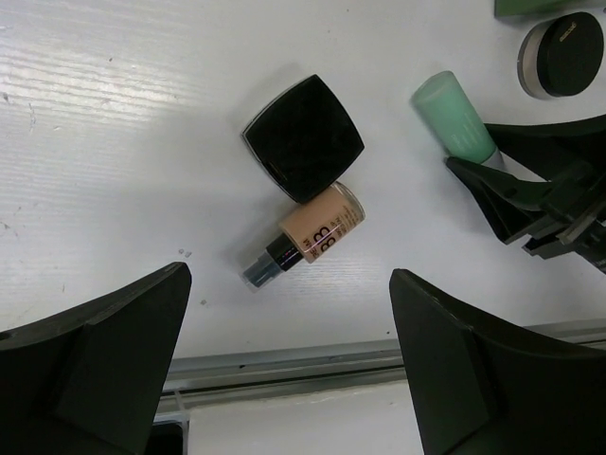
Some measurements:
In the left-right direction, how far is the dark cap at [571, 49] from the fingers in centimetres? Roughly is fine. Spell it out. right twenty-two centimetres
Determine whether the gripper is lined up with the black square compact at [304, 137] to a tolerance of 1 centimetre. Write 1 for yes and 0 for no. 0
